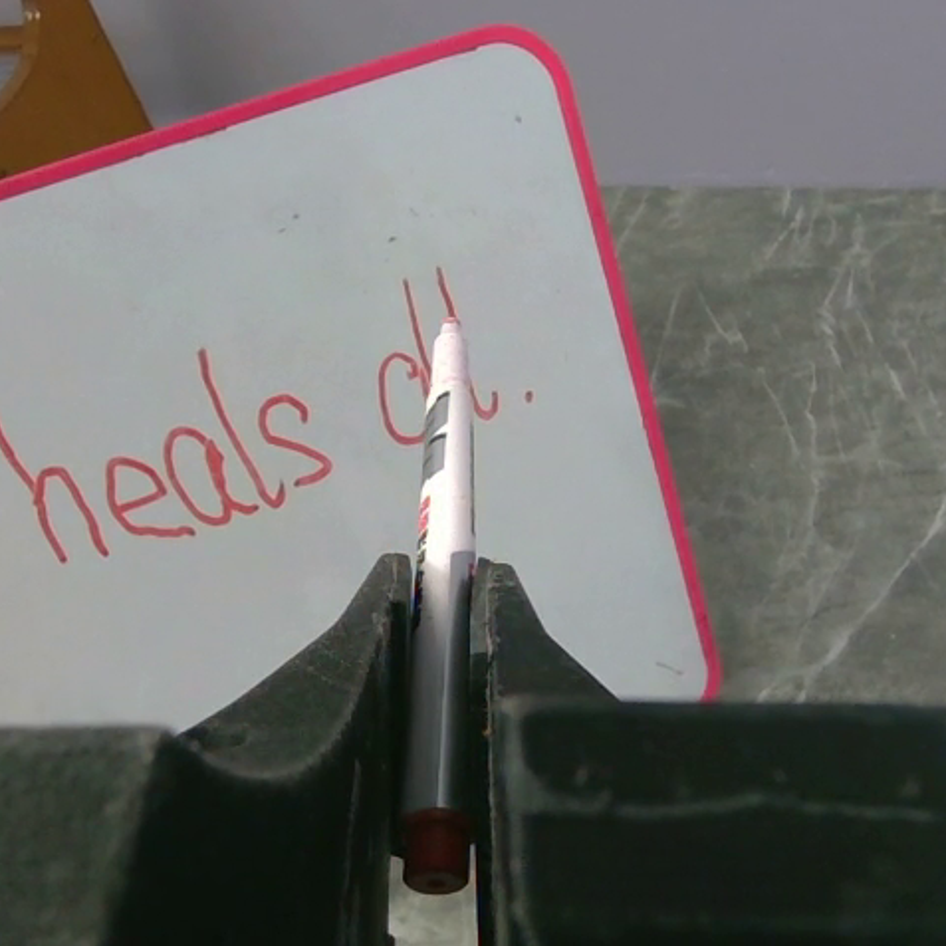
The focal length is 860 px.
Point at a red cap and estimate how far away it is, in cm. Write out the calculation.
Location: (435, 827)
Endpoints: (436, 808), (436, 893)
Apparent size = 893 - 808 = 85 px
Real size ~ 1.0 cm
Distance = focal length * real size / apparent size = 860 * 1.0 / 85 = 10.1 cm
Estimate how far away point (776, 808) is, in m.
0.03
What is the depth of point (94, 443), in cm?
30.2
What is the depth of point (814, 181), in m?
0.61
